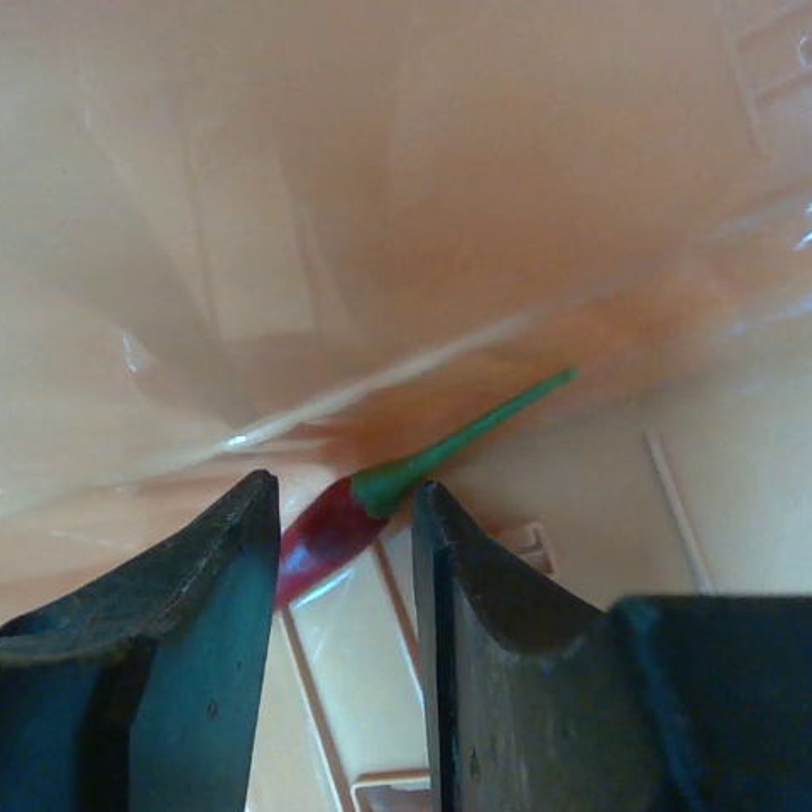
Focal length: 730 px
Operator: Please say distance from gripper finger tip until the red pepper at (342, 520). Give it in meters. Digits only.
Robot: 0.006
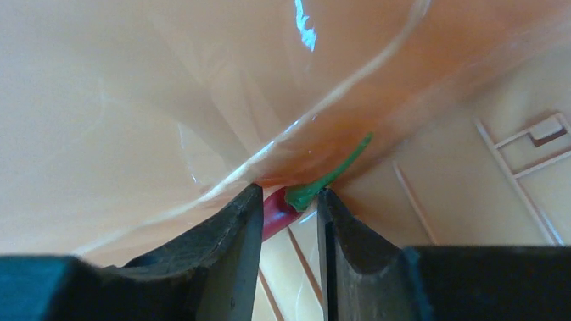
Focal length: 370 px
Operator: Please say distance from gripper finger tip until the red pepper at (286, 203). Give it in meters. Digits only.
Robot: 0.009
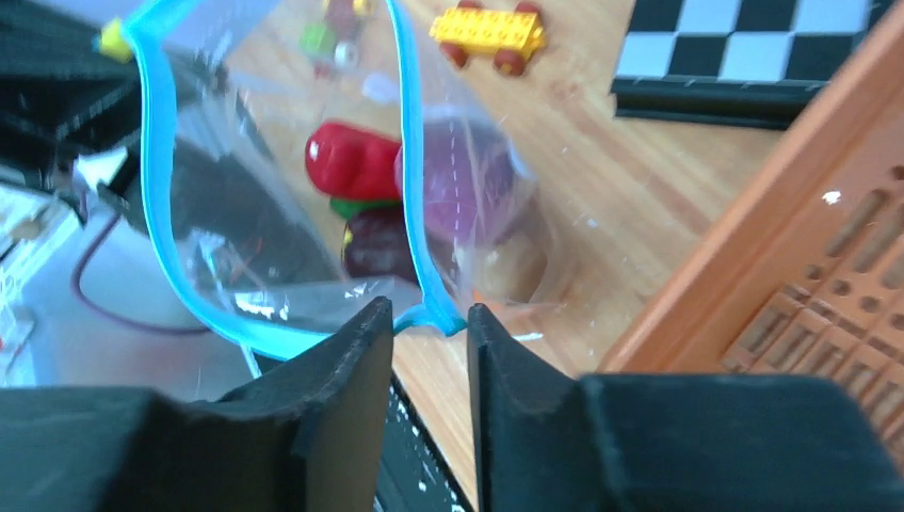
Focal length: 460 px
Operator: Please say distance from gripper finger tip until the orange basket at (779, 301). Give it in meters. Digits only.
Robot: 0.252
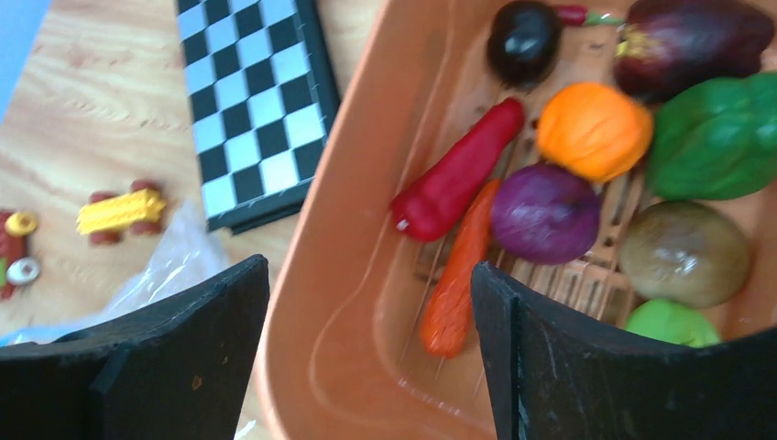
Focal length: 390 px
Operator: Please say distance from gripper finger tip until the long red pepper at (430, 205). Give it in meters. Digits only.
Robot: 0.147
